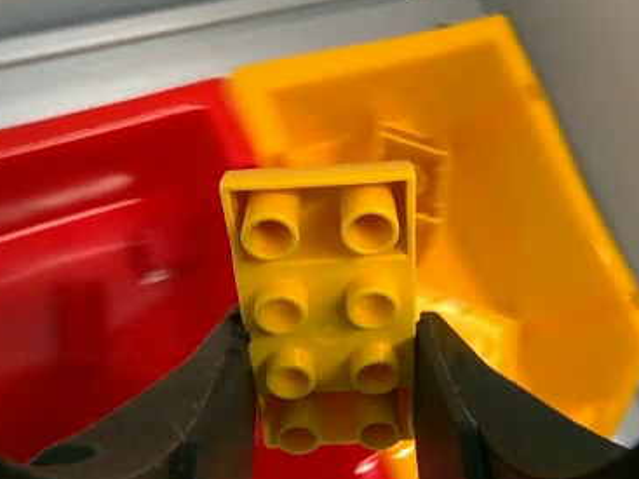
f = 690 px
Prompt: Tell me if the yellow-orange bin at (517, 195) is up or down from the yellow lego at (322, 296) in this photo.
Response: up

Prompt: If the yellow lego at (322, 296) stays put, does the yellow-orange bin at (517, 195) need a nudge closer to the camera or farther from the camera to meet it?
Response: closer

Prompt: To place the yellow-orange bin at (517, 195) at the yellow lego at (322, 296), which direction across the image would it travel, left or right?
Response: left

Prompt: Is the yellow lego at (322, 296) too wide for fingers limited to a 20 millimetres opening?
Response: yes

